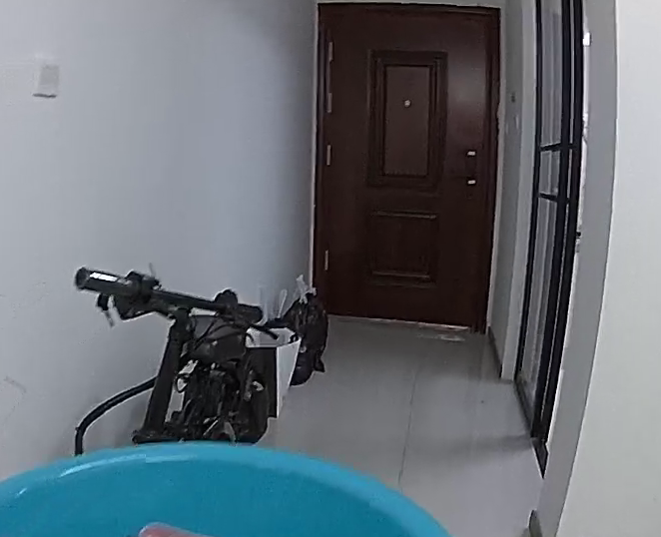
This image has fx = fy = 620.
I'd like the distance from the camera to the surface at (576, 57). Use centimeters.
Depth: 213 centimetres.
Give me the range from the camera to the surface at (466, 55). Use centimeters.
The camera is 379 centimetres from the surface at (466, 55).
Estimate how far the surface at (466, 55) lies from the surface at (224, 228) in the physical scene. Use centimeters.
My estimate is 224 centimetres.
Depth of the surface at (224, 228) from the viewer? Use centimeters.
247 centimetres, roughly.
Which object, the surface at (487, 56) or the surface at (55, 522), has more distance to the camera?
The surface at (487, 56) sits farther back.
